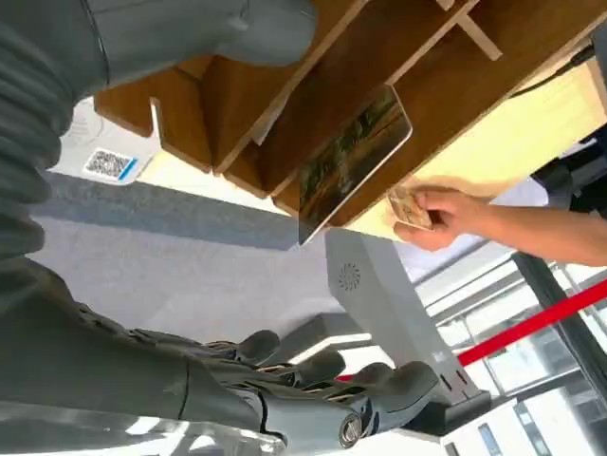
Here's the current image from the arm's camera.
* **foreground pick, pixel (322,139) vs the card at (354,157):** card at (354,157)
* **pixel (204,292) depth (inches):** 91
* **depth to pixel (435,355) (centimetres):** 117
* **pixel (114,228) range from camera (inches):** 64
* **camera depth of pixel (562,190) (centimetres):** 78
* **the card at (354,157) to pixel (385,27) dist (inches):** 2
